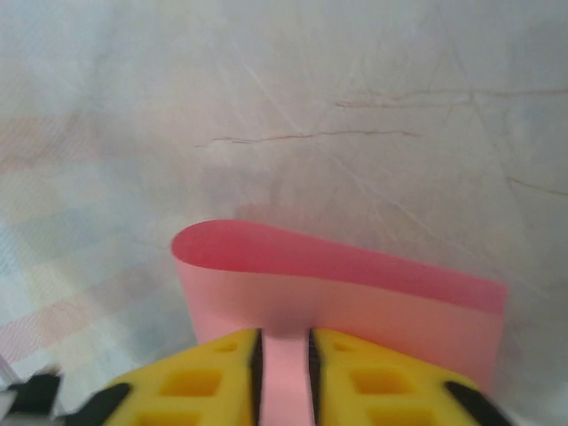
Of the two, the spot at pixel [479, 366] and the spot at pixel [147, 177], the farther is the spot at pixel [147, 177].
